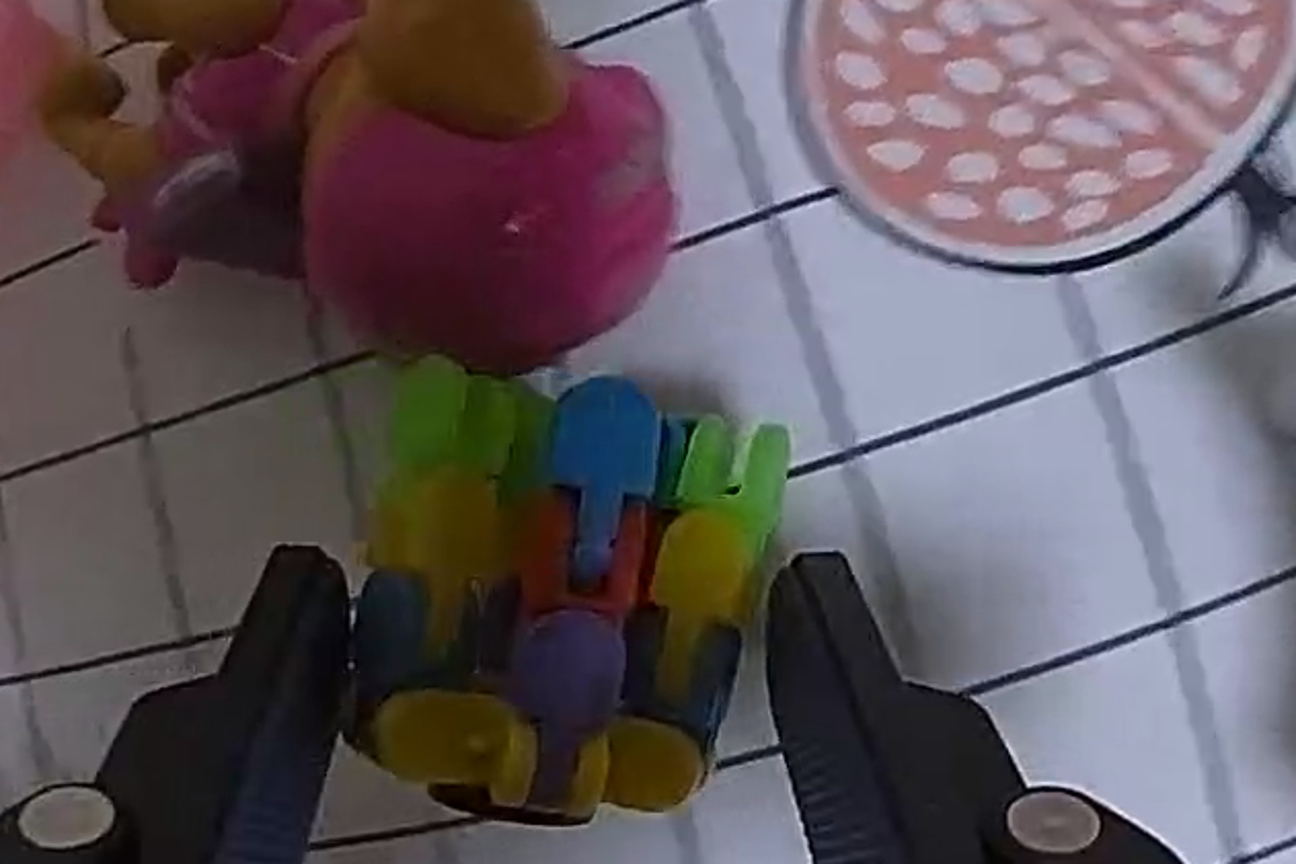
A gripper closing on the multicoloured bead toy near column 563, row 594 needs an opening of about 4cm.
